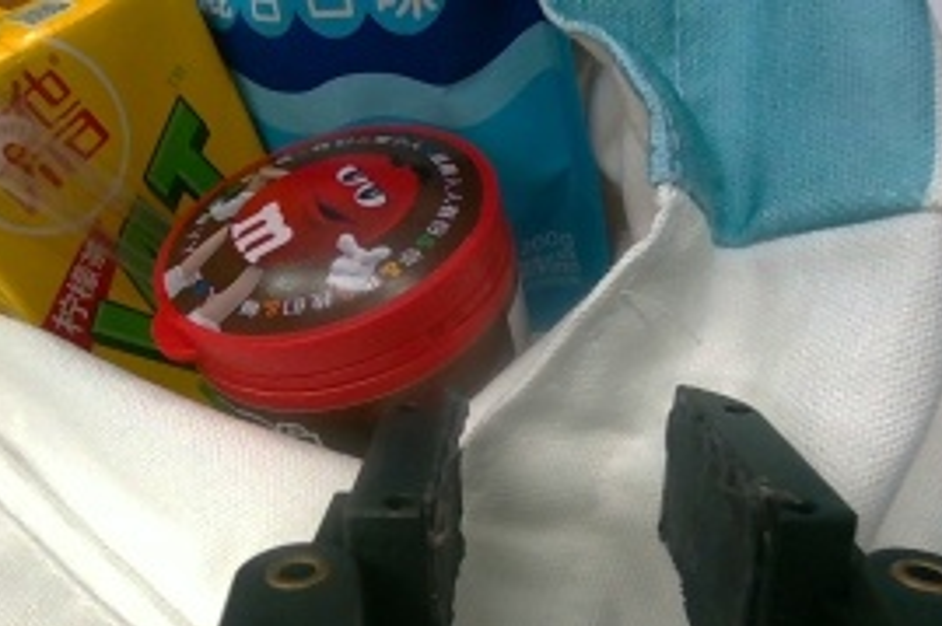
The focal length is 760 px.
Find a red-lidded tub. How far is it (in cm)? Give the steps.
Location: (337, 295)
Edges: (198, 366), (498, 207)
Size in pixels = sqrt((498 - 198)**2 + (366 - 207)**2) = 340 px
Actual size ~ 5.7 cm
Depth = focal length * actual size / size in pixels = 760 * 5.7 / 340 = 12.7 cm
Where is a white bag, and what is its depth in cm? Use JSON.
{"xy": [12, 508], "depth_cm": 13.8}
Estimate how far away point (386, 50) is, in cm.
14.3
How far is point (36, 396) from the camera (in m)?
0.142
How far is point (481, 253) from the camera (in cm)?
12.6
